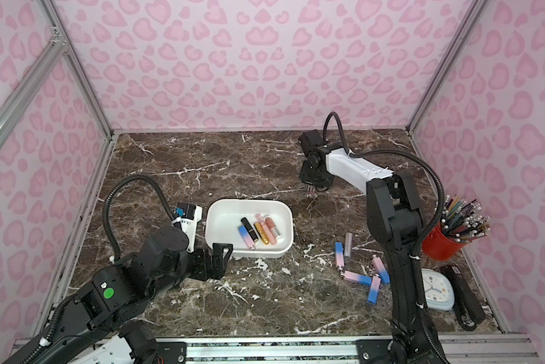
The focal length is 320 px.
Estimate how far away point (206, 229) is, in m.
0.899
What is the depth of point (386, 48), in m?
1.026
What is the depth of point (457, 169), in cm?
103.9
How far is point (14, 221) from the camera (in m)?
0.786
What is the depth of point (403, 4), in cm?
91.6
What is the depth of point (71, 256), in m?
0.949
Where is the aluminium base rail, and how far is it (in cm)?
(478, 356), 76.2 cm
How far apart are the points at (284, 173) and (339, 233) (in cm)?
27.1
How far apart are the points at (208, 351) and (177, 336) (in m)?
0.085
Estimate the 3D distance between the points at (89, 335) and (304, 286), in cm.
57.0
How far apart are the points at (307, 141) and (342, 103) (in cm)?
37.4
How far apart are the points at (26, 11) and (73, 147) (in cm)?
42.2
